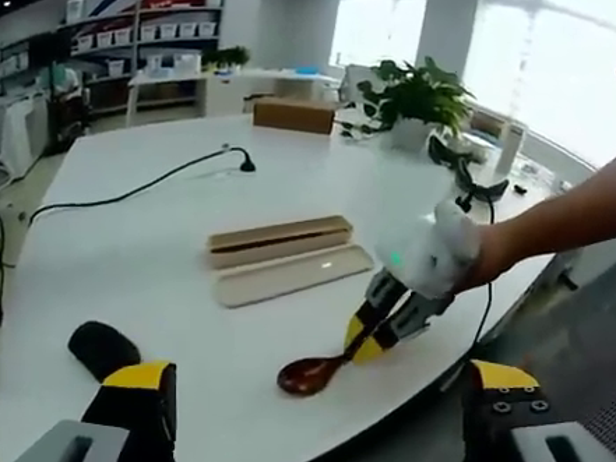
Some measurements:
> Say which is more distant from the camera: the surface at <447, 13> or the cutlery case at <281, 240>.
the surface at <447, 13>
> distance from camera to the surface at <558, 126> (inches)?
approximately 66.0 inches
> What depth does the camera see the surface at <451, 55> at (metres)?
approximately 2.395 metres
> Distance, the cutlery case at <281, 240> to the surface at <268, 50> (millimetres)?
approximately 6314 millimetres
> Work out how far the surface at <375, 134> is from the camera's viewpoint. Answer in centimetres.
approximately 116.1 centimetres
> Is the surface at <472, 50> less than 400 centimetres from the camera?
yep
